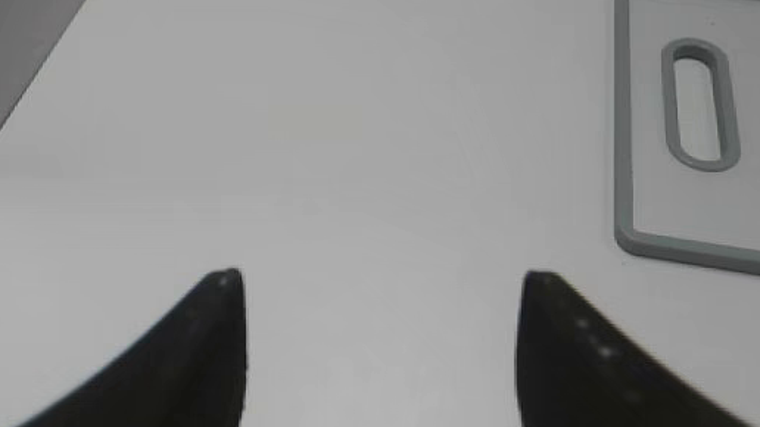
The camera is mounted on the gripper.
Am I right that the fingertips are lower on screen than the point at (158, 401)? no
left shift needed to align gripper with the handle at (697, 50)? no
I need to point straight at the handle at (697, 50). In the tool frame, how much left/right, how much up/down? 21.7 centimeters right and 4.7 centimeters down
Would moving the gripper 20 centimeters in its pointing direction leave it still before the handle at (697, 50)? yes
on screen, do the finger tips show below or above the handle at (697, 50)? below
